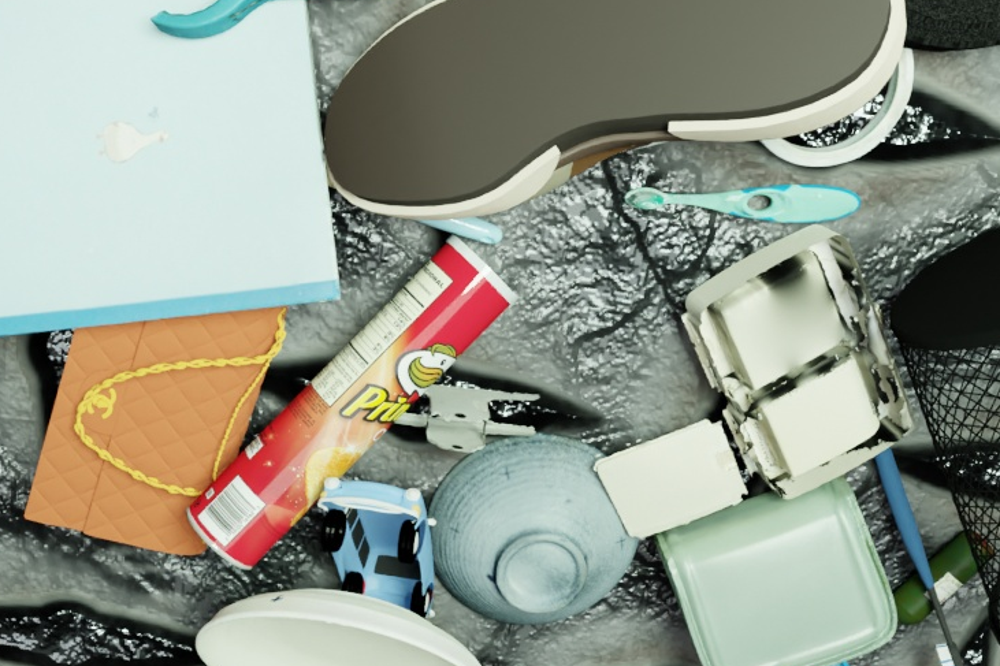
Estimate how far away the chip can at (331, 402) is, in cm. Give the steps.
Opposite edges: (487, 265), (211, 547)
Real span across the line of sight ≈ 22.1 cm
Span in pixels = √((487 - 211)² + (547 - 265)²) = 395 px
Focal length ≈ 1260 px
Depth = focal length · real span / span in pixels = 1260 · 22.1 / 395 = 70.5 cm
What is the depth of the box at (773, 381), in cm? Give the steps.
Opposite edges: (595, 466), (882, 322)
Real span across the line of sight ≈ 18.7 cm
Span in pixels = √((882 - 595)² + (466 - 322)²) = 321 px
Depth = focal length · real span / span in pixels = 1260 · 18.7 / 321 = 73.4 cm
